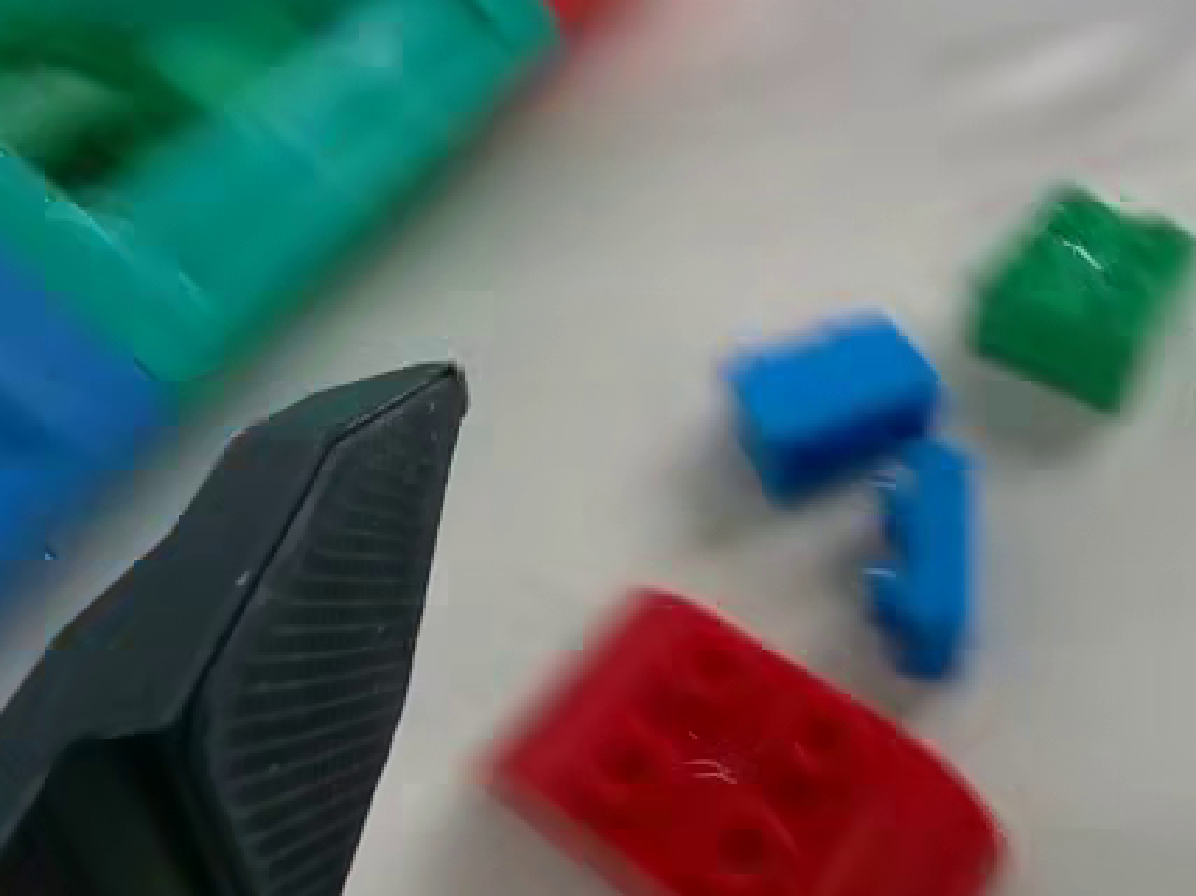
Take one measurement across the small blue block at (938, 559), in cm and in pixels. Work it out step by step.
True size: about 1.1 cm
Edges: (892, 559), (970, 559)
Size in the image = 970 - 892 = 78 px
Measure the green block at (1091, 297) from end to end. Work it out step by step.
True size: about 3.0 cm
Edges: (1002, 252), (1157, 330)
Size in the image = sqrt((1157 - 1002)^2 + (330 - 252)^2) = 174 px
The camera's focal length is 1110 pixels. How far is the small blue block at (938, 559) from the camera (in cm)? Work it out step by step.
Depth = focal length * true size / size in the image = 1110 * 1.1 / 78 = 15.7 cm
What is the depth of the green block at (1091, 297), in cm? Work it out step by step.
Depth = focal length * true size / size in the image = 1110 * 3.0 / 174 = 19.1 cm
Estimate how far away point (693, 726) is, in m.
0.135
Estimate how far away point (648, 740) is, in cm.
13.4
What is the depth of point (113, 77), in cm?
24.1
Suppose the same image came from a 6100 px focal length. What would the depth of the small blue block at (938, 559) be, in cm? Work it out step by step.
Depth = focal length * true size / size in the image = 6100 * 1.1 / 78 = 86.0 cm
